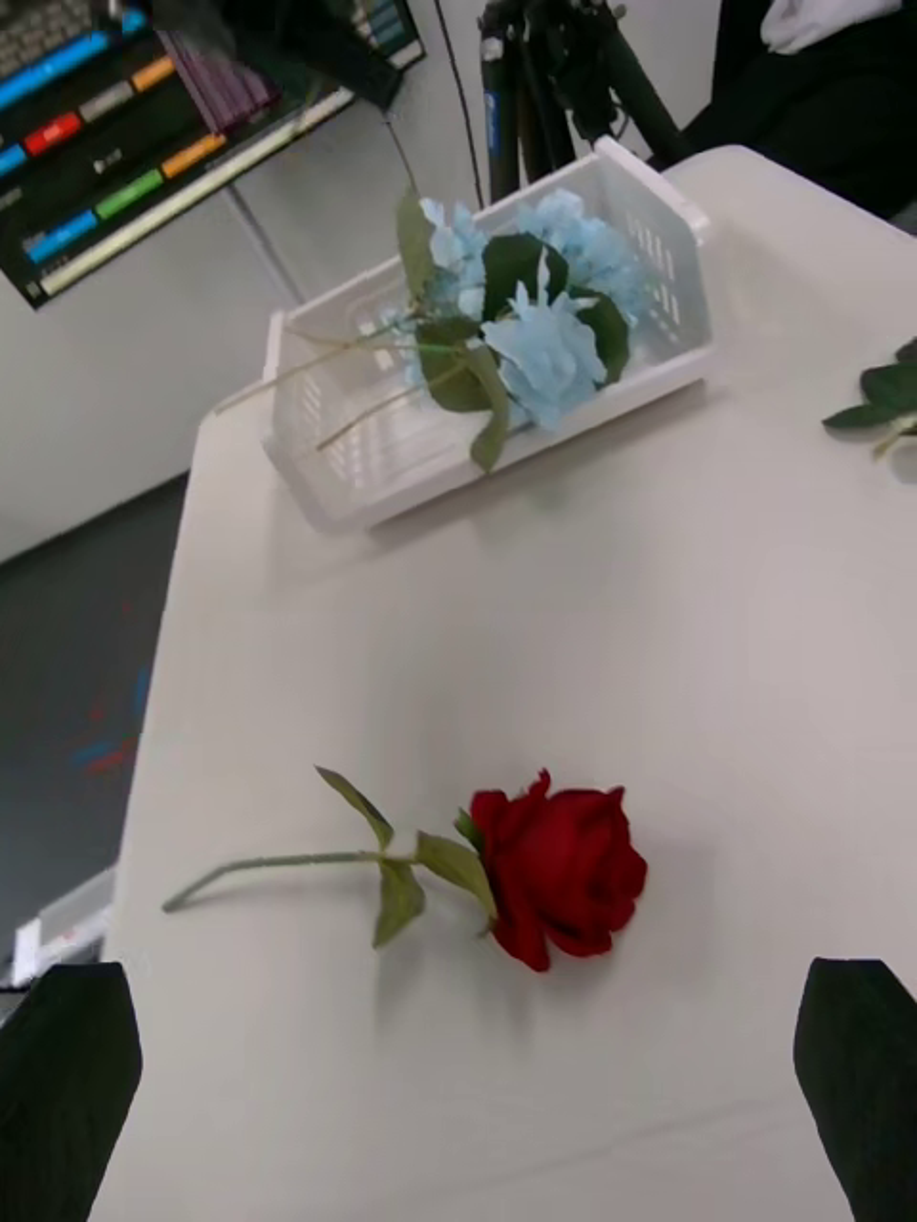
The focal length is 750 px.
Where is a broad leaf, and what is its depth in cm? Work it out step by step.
Pixel: (400, 898)
Edges: (398, 933), (405, 864)
Apparent size = sqrt((405 - 398)**2 + (933 - 864)**2) = 69 px
True size ~ 3.6 cm
Distance from the camera = focal length * true size / apparent size = 750 * 3.6 / 69 = 39.1 cm
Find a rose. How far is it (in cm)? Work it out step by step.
Pixel: (577, 871)
Edges: (536, 783), (586, 956)
Apparent size = sqrt((586 - 536)**2 + (956 - 783)**2) = 180 px
True size ~ 7.8 cm
Distance from the camera = focal length * true size / apparent size = 750 * 7.8 / 180 = 32.5 cm
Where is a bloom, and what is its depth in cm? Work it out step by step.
Pixel: (549, 363)
Edges: (513, 317), (593, 391)
Apparent size = sqrt((593 - 513)**2 + (391 - 317)**2) = 109 px
True size ~ 8.1 cm
Distance from the camera = focal length * true size / apparent size = 750 * 8.1 / 109 = 55.7 cm
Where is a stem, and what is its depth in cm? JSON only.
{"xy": [310, 860], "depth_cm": 43.8}
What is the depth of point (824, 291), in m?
0.601
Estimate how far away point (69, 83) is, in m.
1.393
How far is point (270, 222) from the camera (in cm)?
193.7
